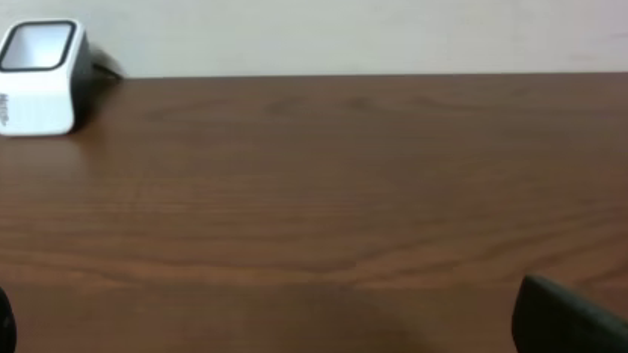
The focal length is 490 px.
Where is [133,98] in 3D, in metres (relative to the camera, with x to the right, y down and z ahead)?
(-0.206, -0.089, 0.536)

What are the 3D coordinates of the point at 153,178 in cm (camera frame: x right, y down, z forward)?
(-13.9, 0.2, 40.9)

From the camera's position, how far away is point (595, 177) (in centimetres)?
43.9

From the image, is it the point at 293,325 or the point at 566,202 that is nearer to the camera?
the point at 293,325

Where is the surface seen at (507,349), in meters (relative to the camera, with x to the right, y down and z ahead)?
(0.107, 0.096, 0.293)

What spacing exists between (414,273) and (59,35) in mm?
408

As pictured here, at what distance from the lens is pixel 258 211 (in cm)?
38.0

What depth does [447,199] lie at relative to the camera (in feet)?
1.325

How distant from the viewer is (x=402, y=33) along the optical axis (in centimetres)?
57.5

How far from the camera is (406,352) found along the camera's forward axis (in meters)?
0.287

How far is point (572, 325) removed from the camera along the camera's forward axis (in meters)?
0.085

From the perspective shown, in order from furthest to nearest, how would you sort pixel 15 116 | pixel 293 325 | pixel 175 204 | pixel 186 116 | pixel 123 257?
pixel 186 116 → pixel 15 116 → pixel 175 204 → pixel 123 257 → pixel 293 325

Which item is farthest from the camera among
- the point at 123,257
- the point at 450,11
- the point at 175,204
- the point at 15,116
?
the point at 450,11

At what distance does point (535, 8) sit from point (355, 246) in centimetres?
39.0

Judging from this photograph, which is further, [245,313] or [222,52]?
[222,52]

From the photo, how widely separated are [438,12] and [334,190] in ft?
0.924

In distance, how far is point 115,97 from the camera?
0.539m

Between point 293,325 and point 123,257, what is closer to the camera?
point 293,325

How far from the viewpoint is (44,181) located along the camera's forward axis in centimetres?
40.0

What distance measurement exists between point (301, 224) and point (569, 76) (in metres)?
0.426

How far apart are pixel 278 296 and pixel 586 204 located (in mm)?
256

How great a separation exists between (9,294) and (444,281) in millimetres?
281

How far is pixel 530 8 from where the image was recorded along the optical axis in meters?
0.572
